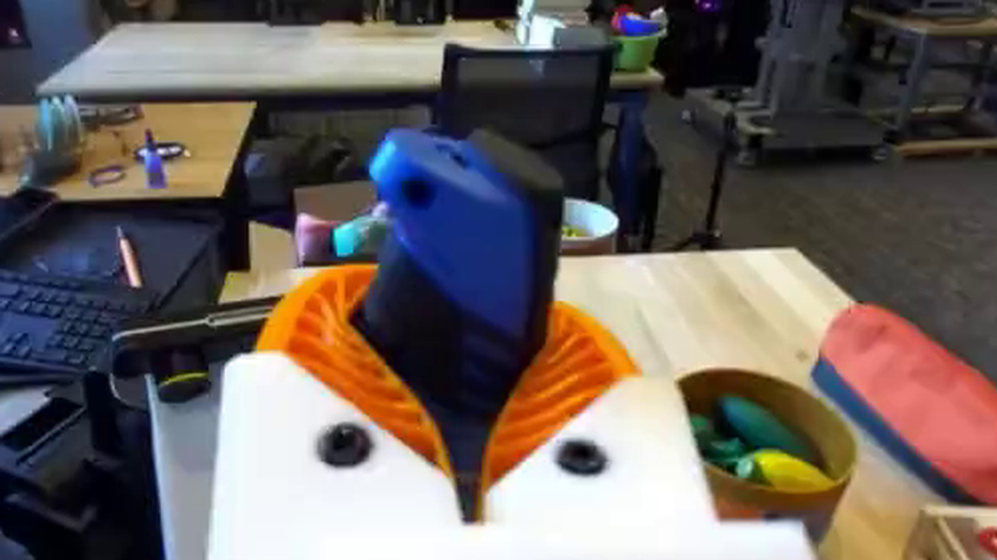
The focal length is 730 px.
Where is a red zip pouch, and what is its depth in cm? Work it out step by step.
Pixel: (931, 402)
Endpoints: (901, 462), (977, 372)
Size in the image = √((977 - 901)² + (462 - 372)²) = 118 px
Actual size ≈ 10.1 cm
Distance = focal length × actual size / size in the image = 730 × 10.1 / 118 = 62.5 cm
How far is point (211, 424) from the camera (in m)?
0.280
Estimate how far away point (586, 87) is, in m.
1.947
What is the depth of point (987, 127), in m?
4.159
